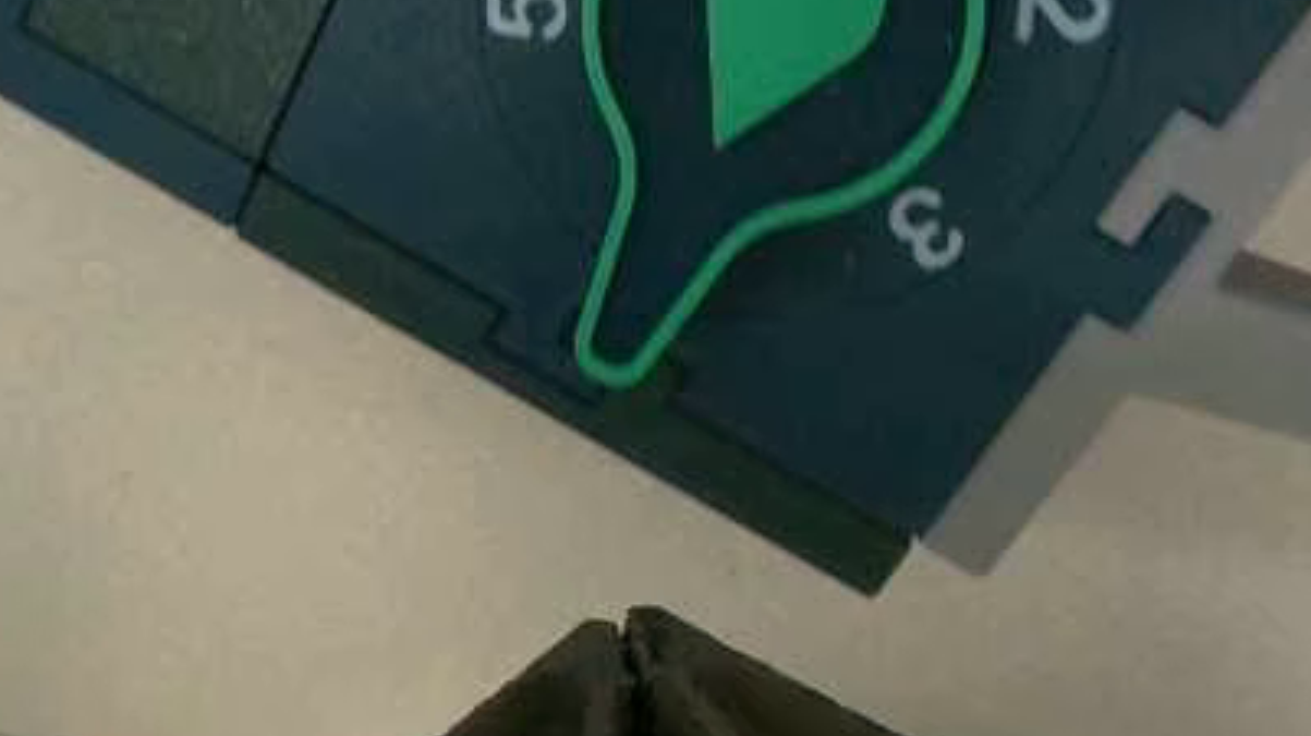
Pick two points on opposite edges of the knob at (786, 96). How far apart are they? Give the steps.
Actual span ≈ 4.0 cm
Opposite edges: (588, 92), (970, 100)
Span in pixels = sqrt((970 - 588)^2 + (100 - 92)^2) = 382 px
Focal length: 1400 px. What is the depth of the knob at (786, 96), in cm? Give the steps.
Depth = focal length * actual span / span in pixels = 1400 * 4.0 / 382 = 14.7 cm
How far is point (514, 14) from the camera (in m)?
0.170
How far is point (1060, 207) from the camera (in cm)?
16.4
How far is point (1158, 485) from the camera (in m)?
0.264
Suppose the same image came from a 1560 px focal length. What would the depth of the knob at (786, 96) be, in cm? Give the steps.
Depth = focal length * actual span / span in pixels = 1560 * 4.0 / 382 = 16.3 cm
